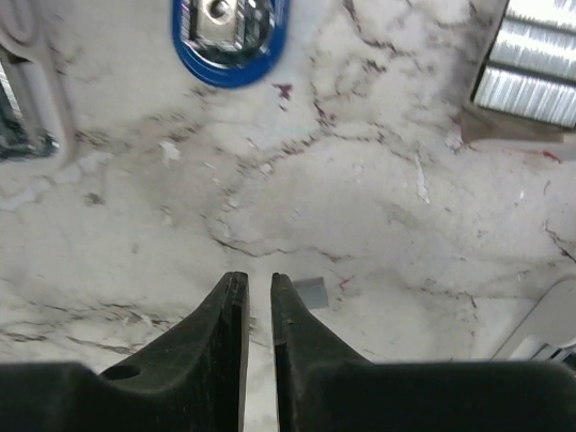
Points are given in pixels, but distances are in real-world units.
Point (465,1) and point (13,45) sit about 5.5in from each other.
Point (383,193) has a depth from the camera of 6.7in.
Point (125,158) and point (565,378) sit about 6.3in from each other.
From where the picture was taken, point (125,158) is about 6.7in away.
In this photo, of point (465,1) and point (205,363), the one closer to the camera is point (205,363).
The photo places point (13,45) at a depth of 5.4in.
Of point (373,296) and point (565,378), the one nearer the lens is point (565,378).
